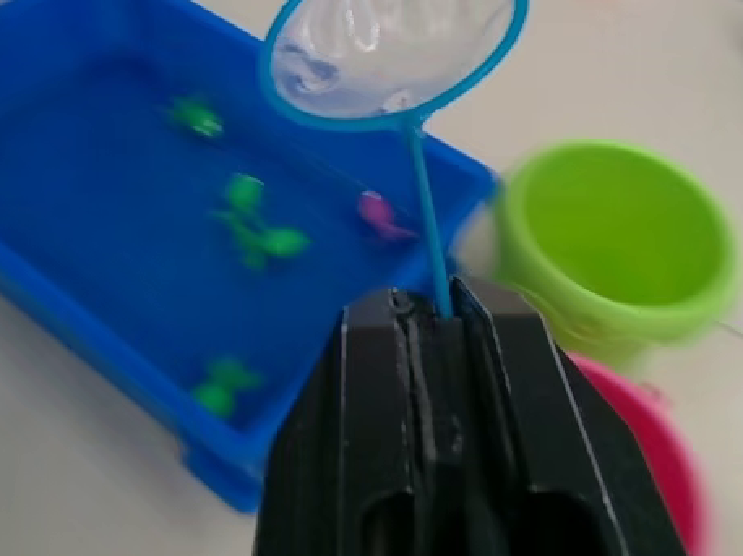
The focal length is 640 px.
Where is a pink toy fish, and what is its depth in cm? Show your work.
Position in the image: (375, 211)
Endpoints: (360, 195), (402, 238)
Size in the image = sqrt((402 - 360)^2 + (238 - 195)^2) = 60 px
Physical size: about 3.4 cm
Distance = focal length * physical size / size in the image = 640 * 3.4 / 60 = 36.3 cm
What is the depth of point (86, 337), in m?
0.25
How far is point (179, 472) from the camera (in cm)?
27.9
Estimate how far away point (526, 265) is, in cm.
27.3
